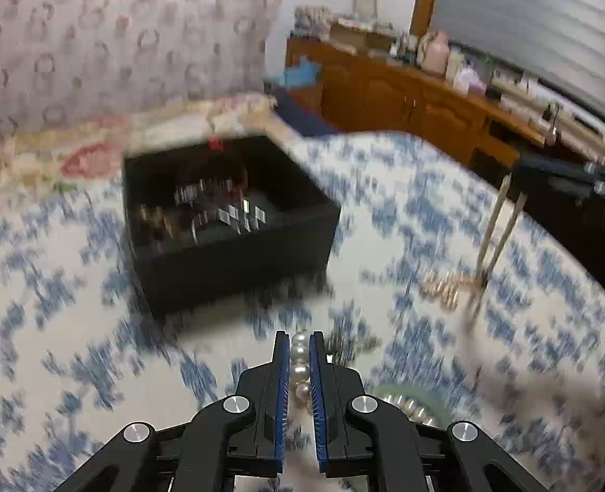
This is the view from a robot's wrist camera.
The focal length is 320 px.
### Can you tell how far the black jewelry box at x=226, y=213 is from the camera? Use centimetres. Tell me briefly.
Estimated at 25.6 cm.

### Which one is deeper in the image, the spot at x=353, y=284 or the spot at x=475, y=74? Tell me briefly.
It's the spot at x=475, y=74.

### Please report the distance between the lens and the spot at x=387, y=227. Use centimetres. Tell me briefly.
It's roughly 28.9 cm from the lens.

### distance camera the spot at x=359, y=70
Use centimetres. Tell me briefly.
Close to 156.9 cm.

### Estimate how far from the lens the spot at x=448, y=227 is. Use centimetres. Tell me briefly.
Its depth is about 30.4 cm.

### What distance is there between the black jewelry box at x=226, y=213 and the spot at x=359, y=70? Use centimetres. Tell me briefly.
Roughly 165.8 cm in a straight line.

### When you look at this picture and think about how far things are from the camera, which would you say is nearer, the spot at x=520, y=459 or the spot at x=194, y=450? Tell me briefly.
The spot at x=194, y=450, it seems.

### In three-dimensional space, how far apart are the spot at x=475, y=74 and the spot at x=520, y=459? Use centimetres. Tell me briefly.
They're about 163.3 cm apart.

